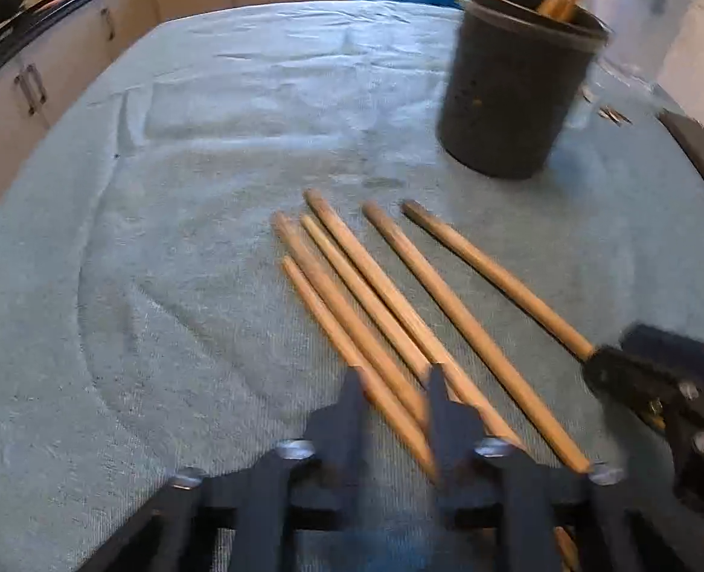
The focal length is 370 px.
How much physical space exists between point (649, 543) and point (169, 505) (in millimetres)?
97

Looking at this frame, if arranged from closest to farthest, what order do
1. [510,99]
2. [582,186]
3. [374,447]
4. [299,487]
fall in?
[299,487] < [374,447] < [510,99] < [582,186]

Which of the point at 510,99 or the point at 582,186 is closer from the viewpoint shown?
the point at 510,99

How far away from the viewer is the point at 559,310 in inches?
5.87

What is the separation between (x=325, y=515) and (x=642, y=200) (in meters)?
0.26

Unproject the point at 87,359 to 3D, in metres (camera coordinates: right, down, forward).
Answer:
(-0.123, 0.033, 0.137)

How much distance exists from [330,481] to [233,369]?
0.08m

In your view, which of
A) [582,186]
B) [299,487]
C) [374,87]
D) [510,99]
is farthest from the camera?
[374,87]

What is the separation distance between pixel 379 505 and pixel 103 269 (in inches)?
6.66

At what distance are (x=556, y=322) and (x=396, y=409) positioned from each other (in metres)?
0.08

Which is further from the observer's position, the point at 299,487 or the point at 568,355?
the point at 568,355

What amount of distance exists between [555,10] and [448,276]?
165 mm

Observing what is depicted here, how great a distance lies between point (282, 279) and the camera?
0.520 feet

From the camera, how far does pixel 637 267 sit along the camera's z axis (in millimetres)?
161

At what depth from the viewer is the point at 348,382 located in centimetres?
12.3

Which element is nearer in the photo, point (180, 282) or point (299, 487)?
point (299, 487)

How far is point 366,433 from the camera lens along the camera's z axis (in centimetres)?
12.5

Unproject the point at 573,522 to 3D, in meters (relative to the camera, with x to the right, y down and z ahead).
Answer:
(0.050, 0.057, 0.062)

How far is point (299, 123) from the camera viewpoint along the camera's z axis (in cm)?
21.9

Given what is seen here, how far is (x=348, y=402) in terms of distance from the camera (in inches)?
4.26

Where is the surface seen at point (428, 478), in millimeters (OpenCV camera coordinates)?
(25, 67, 115)

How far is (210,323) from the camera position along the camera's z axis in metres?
0.15

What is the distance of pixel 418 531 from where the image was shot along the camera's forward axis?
105 millimetres
